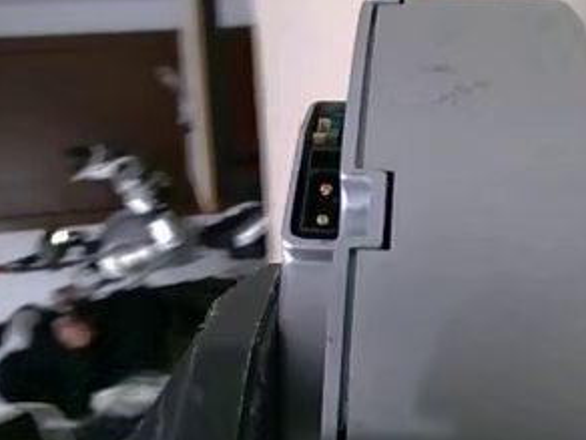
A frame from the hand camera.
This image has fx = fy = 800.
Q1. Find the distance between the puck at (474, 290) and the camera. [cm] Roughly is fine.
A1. About 7 centimeters.

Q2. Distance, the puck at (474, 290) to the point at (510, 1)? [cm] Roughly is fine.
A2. About 4 centimeters.

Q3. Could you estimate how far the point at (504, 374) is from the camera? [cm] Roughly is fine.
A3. About 7 centimeters.

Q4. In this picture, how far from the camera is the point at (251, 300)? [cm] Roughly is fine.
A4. About 8 centimeters.

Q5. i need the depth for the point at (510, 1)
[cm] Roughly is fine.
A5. About 9 centimeters.

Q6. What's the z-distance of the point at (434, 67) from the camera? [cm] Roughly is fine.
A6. About 8 centimeters.

